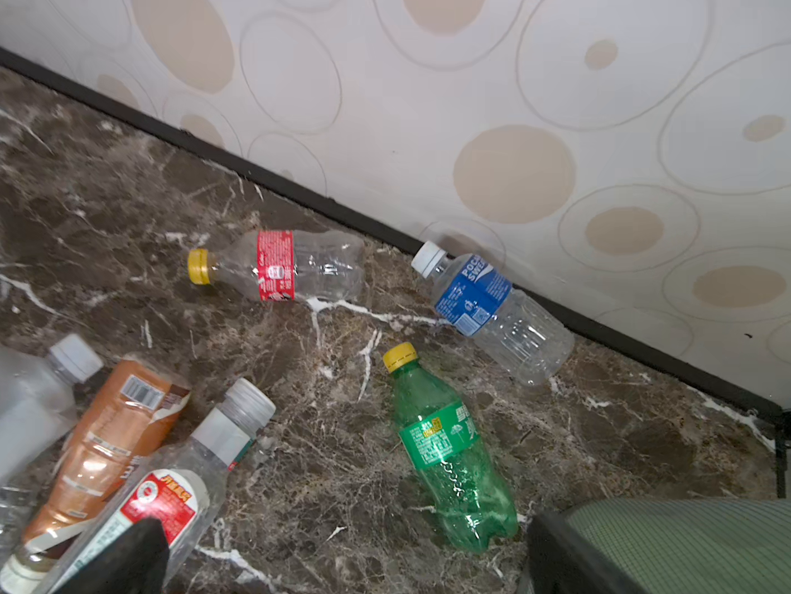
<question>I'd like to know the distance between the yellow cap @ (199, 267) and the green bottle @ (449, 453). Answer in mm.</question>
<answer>Around 255 millimeters.</answer>
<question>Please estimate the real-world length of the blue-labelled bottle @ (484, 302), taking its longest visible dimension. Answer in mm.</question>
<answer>159 millimeters end to end.</answer>
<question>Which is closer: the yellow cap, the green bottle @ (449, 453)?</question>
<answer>The green bottle is the nearer one.</answer>
